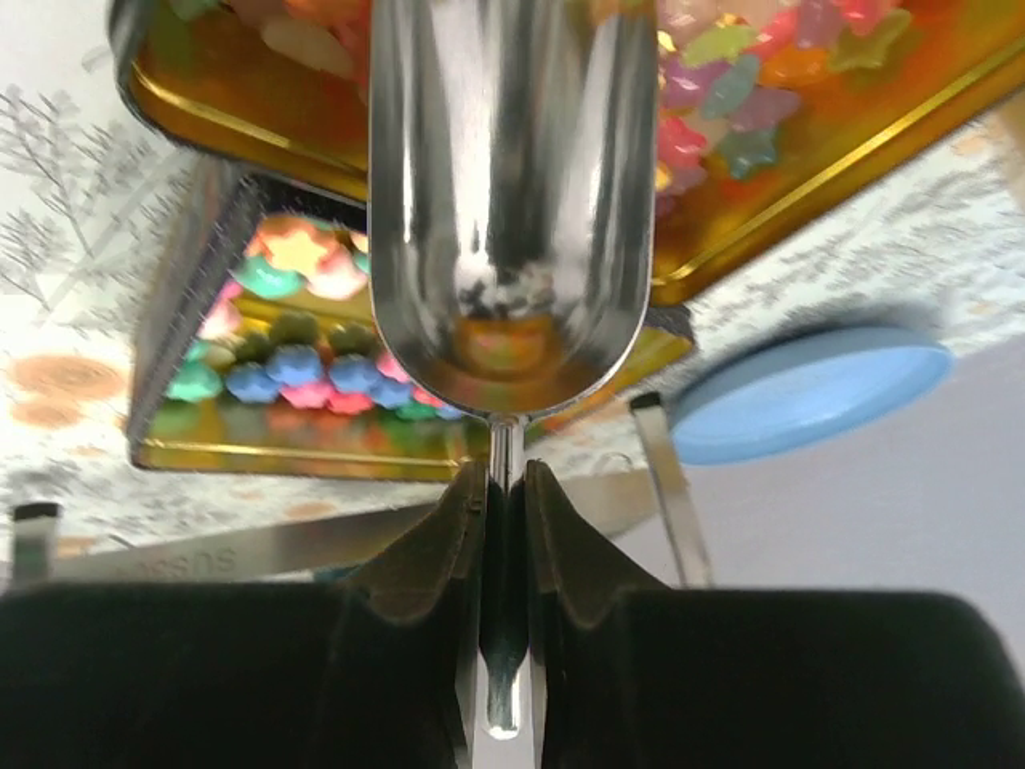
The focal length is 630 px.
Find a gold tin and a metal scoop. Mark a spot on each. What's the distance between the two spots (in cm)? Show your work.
Gold tin: pixel (200, 79), depth ≈ 11.5 cm
Metal scoop: pixel (514, 104), depth ≈ 11.6 cm
Gap in the image plane ≈ 5.8 cm
Depth gap = 11.6 - 11.5 = 0.1 cm
Straight-line distance = sqrt(gap in the image plane^2 + depth gap^2) = sqrt(5.8^2 + 0.1^2) = 5.8 cm
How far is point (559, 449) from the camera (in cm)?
50.1
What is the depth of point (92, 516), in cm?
44.3
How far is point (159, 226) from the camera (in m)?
0.210
